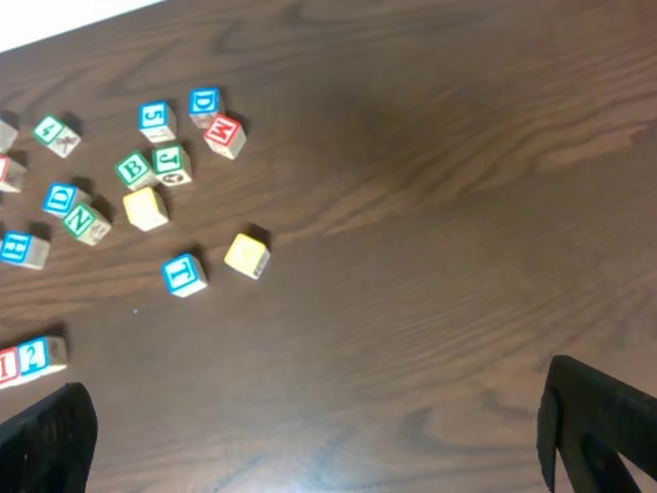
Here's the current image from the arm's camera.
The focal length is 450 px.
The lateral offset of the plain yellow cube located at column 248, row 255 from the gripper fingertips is 54 millimetres left.
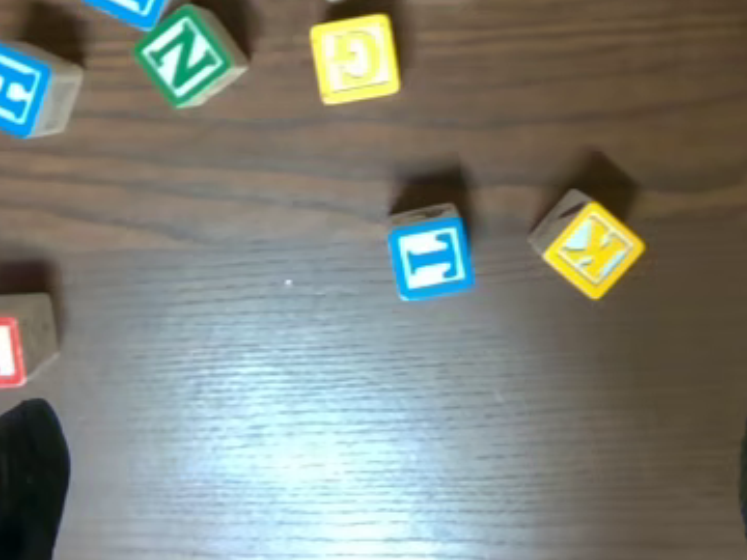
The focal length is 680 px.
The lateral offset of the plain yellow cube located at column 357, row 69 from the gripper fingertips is 12 millimetres left.
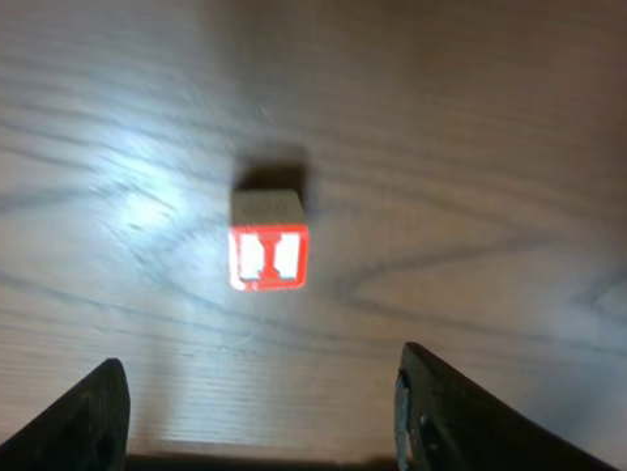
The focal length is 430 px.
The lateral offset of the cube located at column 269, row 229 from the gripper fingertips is 6 millimetres right.
